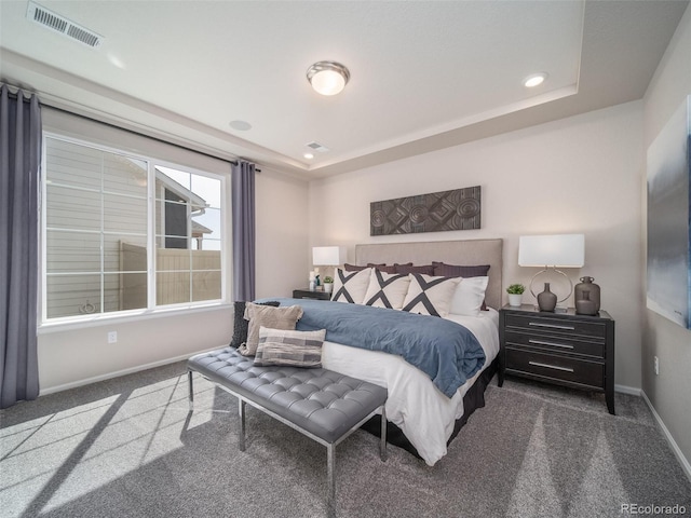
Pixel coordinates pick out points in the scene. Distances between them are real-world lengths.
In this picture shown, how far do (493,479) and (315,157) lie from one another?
384 cm

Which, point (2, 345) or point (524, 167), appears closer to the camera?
point (2, 345)

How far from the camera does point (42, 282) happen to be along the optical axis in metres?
2.56

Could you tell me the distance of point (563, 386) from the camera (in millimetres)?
2584

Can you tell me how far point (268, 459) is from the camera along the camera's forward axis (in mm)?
1710

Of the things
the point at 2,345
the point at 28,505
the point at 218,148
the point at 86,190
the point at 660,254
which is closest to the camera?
the point at 28,505

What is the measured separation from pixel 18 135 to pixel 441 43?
3295mm

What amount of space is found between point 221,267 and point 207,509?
2937 millimetres

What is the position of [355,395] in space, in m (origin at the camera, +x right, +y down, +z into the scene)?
(0.06, 0.76, 1.61)

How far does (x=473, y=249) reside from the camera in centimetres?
327

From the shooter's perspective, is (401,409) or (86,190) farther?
(86,190)

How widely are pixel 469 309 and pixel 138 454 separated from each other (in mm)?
2677

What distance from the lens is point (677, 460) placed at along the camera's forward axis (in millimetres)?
1670

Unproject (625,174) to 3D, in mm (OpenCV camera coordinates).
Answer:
(2475, -749, 2557)

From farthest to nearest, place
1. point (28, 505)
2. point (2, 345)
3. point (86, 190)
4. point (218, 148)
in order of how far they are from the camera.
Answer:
point (218, 148) → point (86, 190) → point (2, 345) → point (28, 505)

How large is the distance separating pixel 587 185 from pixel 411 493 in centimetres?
298

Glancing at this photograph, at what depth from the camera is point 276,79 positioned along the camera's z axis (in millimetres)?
2338

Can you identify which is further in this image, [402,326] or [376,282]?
[376,282]

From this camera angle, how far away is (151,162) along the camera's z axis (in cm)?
325

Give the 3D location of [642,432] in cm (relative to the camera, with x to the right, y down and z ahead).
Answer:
(200, 116, 194)

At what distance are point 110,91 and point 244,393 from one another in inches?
108

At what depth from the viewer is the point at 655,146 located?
1836 mm

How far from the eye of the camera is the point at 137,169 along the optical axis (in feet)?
10.5
